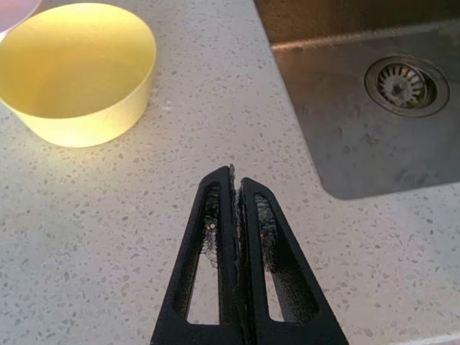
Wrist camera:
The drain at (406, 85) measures 115 mm across.
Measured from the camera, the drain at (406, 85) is 655 mm away.
